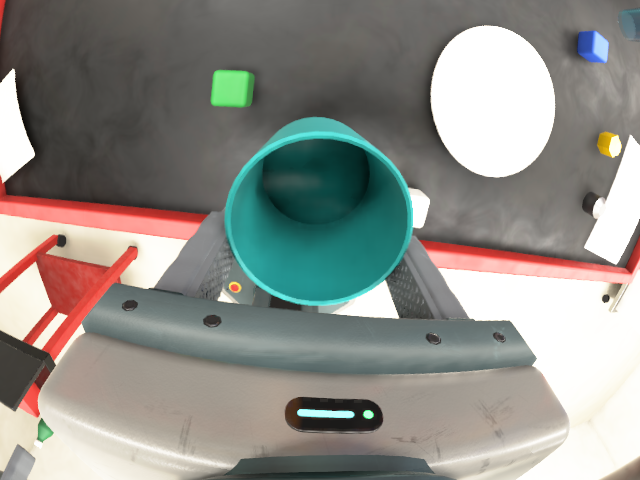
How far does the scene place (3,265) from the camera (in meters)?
1.34

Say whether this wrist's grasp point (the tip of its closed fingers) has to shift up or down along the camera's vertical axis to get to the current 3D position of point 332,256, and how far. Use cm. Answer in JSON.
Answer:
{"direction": "down", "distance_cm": 2.9}

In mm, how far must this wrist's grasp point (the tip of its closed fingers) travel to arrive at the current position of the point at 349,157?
50

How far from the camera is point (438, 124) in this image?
28.6 cm

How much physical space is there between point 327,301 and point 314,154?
111mm

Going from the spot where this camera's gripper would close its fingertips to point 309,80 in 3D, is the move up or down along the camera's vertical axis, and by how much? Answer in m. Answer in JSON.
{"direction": "up", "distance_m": 0.144}

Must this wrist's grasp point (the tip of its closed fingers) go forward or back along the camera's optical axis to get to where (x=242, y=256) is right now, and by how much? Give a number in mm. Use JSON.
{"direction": "back", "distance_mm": 66}

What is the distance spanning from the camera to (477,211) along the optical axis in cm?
34.9

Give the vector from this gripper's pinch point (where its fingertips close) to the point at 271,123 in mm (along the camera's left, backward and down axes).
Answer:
(46, -89, -104)

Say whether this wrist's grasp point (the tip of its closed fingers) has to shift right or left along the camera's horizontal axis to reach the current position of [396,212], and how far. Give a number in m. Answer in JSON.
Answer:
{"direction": "right", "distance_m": 0.045}

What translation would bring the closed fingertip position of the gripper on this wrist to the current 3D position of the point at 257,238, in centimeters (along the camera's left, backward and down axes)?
(3.1, 3.8, 1.8)

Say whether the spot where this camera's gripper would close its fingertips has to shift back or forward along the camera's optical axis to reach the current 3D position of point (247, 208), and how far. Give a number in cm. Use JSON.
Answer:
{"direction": "back", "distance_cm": 4.1}

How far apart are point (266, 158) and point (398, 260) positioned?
0.12 metres

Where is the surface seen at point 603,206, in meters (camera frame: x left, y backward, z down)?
(-0.433, -0.313, -0.051)

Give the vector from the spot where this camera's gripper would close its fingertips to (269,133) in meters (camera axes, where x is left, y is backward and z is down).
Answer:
(0.048, -0.094, -0.094)

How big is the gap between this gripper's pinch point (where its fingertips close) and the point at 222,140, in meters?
0.16

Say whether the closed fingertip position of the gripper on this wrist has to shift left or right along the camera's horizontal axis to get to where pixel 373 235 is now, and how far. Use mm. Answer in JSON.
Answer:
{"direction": "right", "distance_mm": 37}

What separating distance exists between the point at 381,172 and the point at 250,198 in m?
0.08

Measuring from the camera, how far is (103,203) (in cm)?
32.6

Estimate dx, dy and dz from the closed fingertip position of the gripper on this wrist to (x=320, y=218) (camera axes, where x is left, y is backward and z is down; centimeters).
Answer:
(-0.6, -2.7, 0.2)
